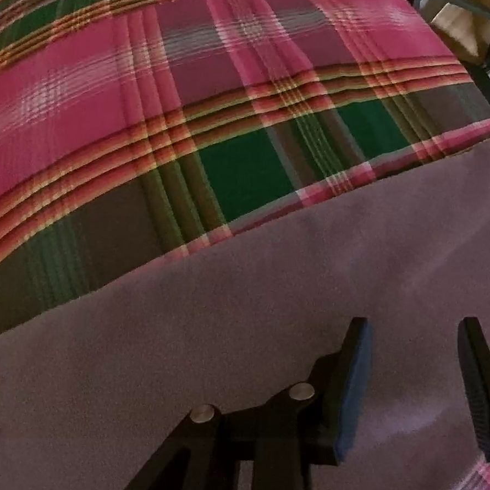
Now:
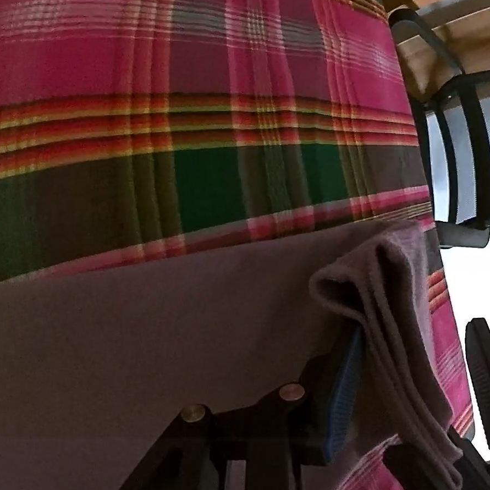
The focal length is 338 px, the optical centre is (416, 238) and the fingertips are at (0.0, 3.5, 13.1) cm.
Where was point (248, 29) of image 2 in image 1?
[244, 32]
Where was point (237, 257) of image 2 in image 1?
[286, 226]
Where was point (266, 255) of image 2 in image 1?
[327, 214]
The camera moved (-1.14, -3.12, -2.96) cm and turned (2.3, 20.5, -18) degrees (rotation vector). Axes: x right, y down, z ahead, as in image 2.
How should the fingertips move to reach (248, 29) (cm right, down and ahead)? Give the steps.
Same point in image 1: (244, 32)
Lens distortion: too large to triangulate
Estimated depth ≈ 15.3 cm
Right of the camera ≈ -10.0 cm
Down from the camera ≈ -12.3 cm
From the fingertips = (right, down, depth) − fingertips = (-10.0, -12.3, 15.3) − (0.0, 3.5, 13.1) = (-10.0, -15.8, 2.2) cm
Is that point where the fingertips would close? no
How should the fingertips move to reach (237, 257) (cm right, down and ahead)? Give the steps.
Same point in image 1: (286, 226)
Lens distortion: too large to triangulate
Estimated depth ≈ 13.4 cm
Right of the camera ≈ -7.9 cm
Down from the camera ≈ 0.8 cm
From the fingertips = (right, down, depth) − fingertips = (-7.9, 0.8, 13.4) − (0.0, 3.5, 13.1) = (-7.9, -2.7, 0.3) cm
Is that point where the fingertips would close? no
